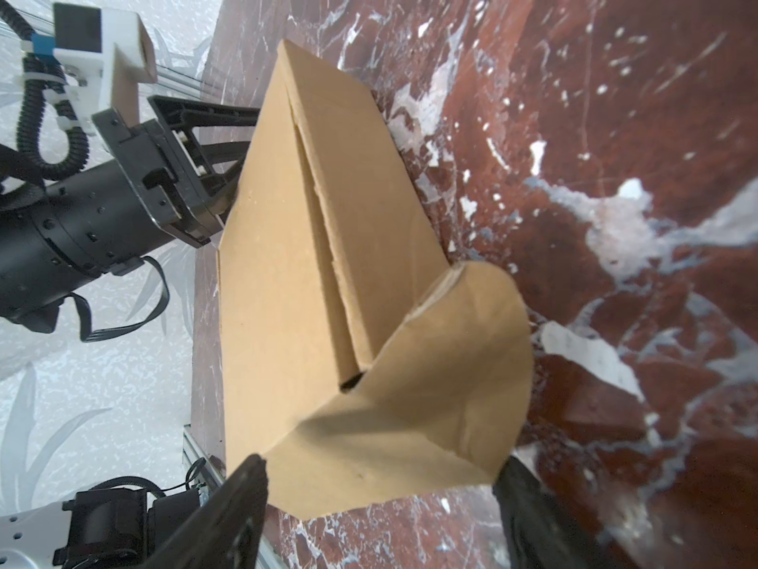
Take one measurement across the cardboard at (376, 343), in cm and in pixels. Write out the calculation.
Actual size ~ 18.0 cm
Opposite edges: (365, 86), (383, 500)
Size in pixels = sqrt((383 - 365)**2 + (500 - 86)**2) = 414 px
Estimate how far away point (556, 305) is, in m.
0.097
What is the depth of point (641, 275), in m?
0.081
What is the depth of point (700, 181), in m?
0.073
